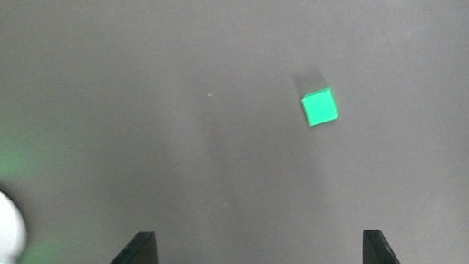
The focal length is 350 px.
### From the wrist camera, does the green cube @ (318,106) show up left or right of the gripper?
right

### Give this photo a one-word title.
Cube

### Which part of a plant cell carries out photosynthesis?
The chloroplast

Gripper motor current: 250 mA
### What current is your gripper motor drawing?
My gripper motor is drawing 250 mA.

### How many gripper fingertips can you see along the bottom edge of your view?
Two fingertips

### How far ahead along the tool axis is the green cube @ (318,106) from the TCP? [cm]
28.6 cm

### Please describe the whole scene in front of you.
I'm looking down at a plain grey surface with a small, bright green block resting on it. Part of a rounded white object shows at the left edge, with a faint green tint on the surface near it. The dark tips of my gripper poke in at the bottom.

